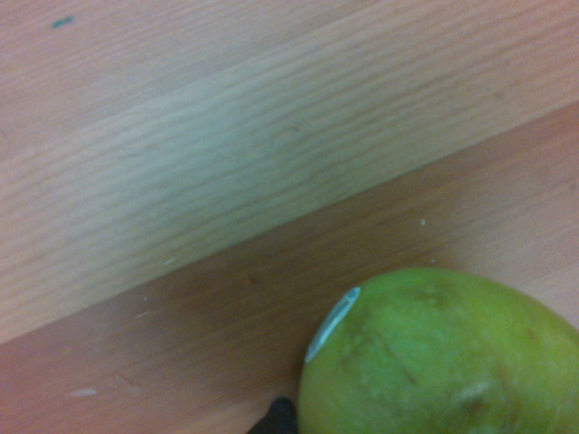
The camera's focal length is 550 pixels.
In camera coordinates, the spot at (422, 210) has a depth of 4.9 in.
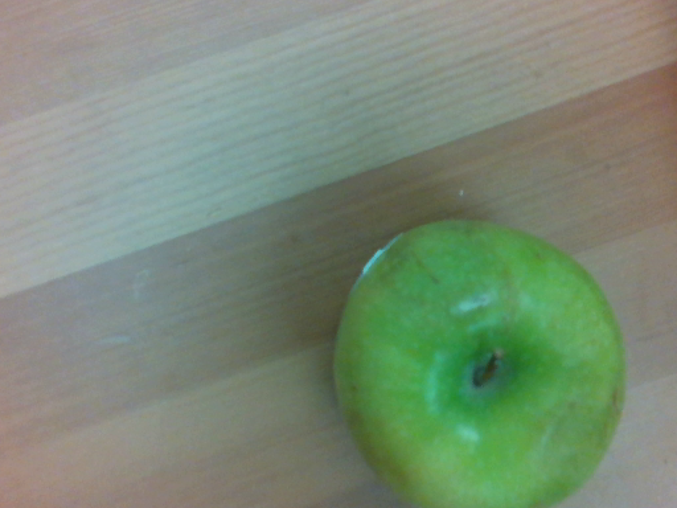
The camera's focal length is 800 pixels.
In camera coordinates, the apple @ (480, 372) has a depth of 6.5 in.
